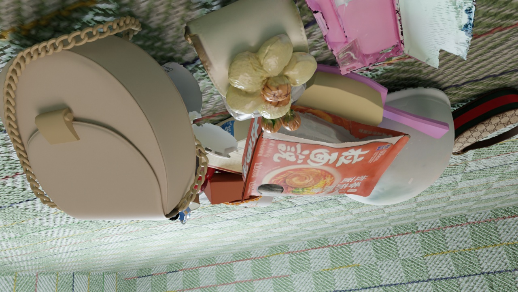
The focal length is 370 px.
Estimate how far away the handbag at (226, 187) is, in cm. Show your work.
Edges: (204, 190), (242, 190)
Real span ~ 8.6 cm
Span in pixels = 242 - 204 = 38 px
Depth = focal length * real span / span in pixels = 370 * 8.6 / 38 = 83.7 cm
